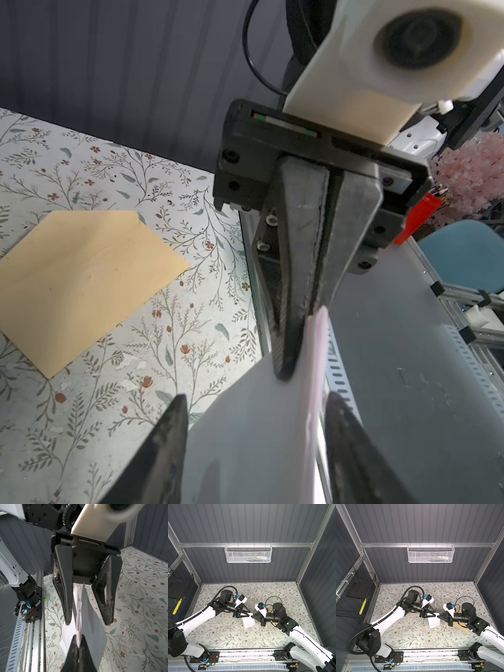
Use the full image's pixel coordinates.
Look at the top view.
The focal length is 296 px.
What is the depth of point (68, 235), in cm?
38.5
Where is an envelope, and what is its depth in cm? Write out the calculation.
Pixel: (79, 287)
Edge pixels: (12, 341), (140, 220)
Size in the image = sqrt((140 - 12)^2 + (341 - 220)^2) = 176 px
Actual size ≈ 22.0 cm
Depth = focal length * actual size / size in the image = 296 * 22.0 / 176 = 37.0 cm
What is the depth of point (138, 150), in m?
0.599
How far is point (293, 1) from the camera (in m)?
0.160
